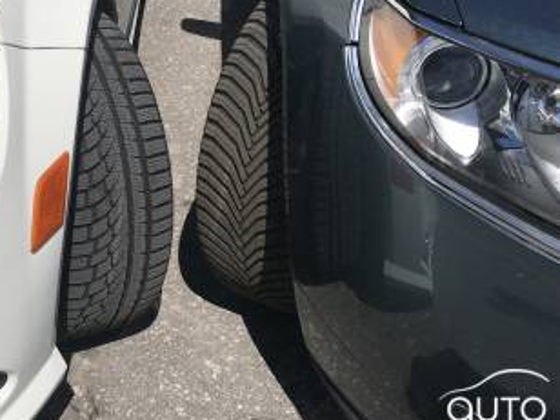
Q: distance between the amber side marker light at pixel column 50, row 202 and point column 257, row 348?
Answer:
48.3 cm
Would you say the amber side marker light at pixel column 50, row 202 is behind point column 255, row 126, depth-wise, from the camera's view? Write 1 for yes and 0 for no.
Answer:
0
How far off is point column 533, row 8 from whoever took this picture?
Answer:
123.0 cm
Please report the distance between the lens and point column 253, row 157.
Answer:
160.1 cm
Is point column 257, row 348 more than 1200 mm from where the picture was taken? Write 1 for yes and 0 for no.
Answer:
1
